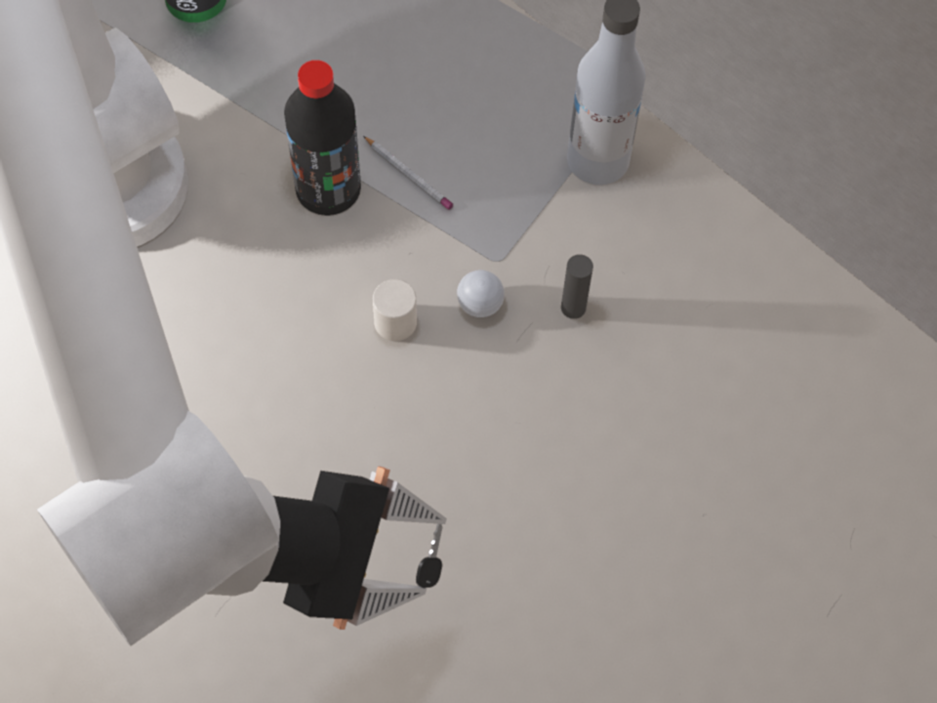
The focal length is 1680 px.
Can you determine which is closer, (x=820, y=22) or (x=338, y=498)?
(x=338, y=498)

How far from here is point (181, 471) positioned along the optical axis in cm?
107.4

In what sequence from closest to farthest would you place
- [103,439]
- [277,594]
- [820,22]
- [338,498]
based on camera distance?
[103,439], [338,498], [277,594], [820,22]

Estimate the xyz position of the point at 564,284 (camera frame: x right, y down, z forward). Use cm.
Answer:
(8.5, -5.9, 148.9)

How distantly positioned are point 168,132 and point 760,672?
2.251 ft

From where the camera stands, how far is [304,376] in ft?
4.916

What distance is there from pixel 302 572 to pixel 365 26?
682mm

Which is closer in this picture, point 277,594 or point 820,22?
point 277,594

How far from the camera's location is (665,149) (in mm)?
1609

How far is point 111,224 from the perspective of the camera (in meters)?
1.116

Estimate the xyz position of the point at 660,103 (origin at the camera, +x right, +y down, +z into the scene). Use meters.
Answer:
(0.285, -0.369, 2.490)

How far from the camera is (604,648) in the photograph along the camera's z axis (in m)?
1.394

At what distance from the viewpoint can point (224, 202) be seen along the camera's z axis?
62.03 inches

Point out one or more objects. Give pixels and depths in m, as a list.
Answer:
- bottle (322,142): 1.457 m

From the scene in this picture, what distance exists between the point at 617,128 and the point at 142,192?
436mm

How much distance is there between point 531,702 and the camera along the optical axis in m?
1.374

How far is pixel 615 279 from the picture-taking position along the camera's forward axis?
1546 millimetres

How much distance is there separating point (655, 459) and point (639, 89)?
324 mm
